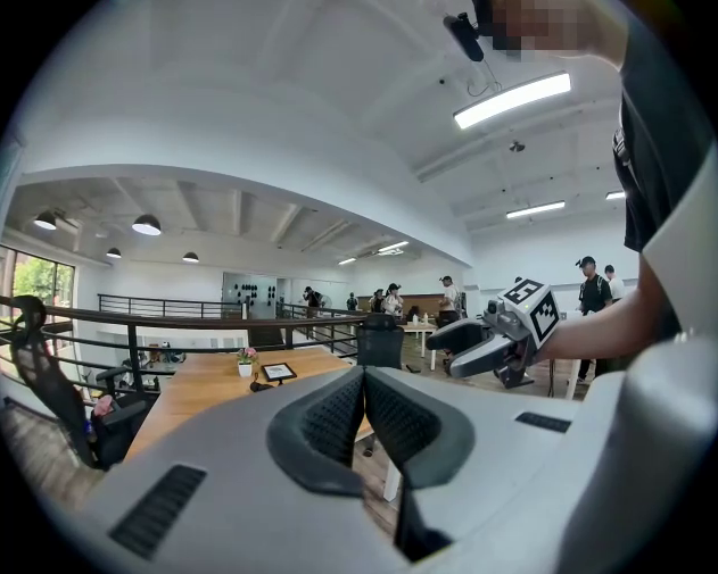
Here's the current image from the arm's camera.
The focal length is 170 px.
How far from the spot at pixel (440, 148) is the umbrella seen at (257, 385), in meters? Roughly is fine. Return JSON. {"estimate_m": 3.58}
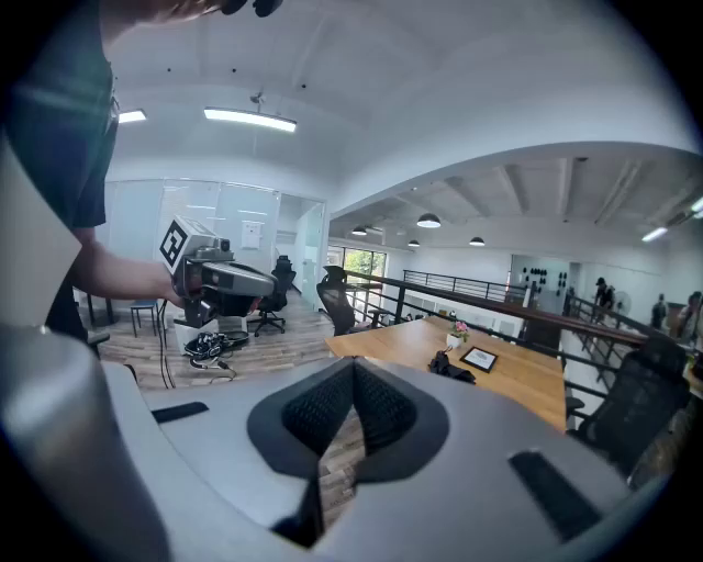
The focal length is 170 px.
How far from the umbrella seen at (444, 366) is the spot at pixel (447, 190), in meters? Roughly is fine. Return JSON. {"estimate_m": 5.00}
